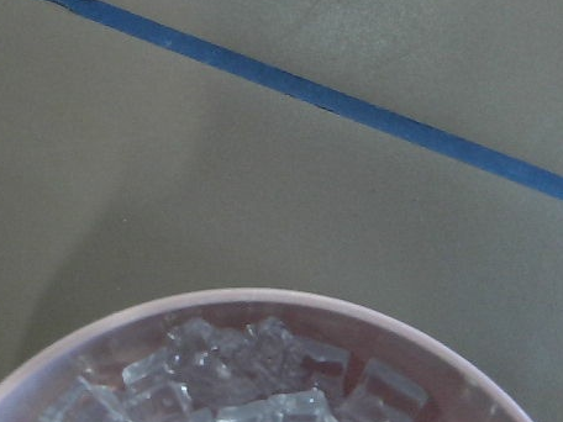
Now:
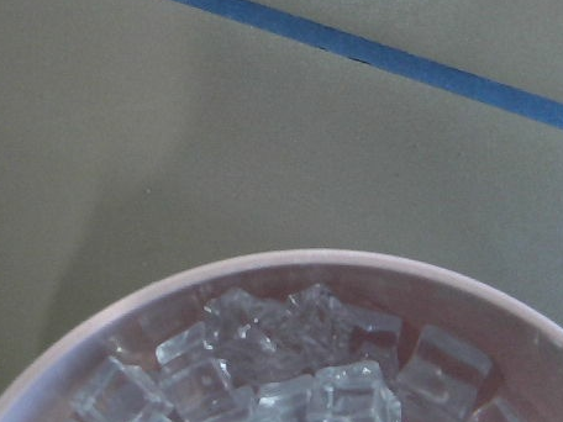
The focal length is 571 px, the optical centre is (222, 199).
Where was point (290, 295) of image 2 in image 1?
[248, 325]
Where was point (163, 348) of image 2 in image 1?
[130, 370]
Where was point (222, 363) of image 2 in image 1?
[183, 386]
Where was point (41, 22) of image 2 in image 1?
[33, 60]
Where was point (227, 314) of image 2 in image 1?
[188, 341]
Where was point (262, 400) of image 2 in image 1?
out of view
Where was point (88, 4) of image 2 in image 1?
[77, 45]
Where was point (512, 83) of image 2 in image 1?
[465, 135]
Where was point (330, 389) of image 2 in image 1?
[280, 414]
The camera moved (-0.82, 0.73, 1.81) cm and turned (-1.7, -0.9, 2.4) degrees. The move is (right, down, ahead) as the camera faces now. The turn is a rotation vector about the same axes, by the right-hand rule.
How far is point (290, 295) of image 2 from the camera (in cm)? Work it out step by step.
Same point in image 1: (248, 325)
Lens distortion: small
Without the rotation = (248, 325) rotated by (1.7, 0.9, -2.4) degrees = (262, 306)
Shift in x = 262 - 290 = -28 px
Pixels from centre = 262 - 222 = 40 px
Depth = (focal length * move right - pixels from centre * move ahead) / shift = (571 * (-0.82) - 40 * 1.81) / (-28) = (-468.22 - 72.4) / (-28) = -540.62 / (-28) = 19.3 cm
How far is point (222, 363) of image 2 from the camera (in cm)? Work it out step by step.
Same point in image 1: (183, 386)
Lens distortion: small
Without the rotation = (183, 386) rotated by (1.7, 0.9, -2.4) degrees = (200, 369)
Shift in x = 200 - 222 = -22 px
Pixels from centre = 200 - 222 = -22 px
Depth = (focal length * move right - pixels from centre * move ahead) / shift = (571 * (-0.82) - (-22) * 1.81) / (-22) = (-468.22 - (-39.82)) / (-22) = -428.4 / (-22) = 19.5 cm
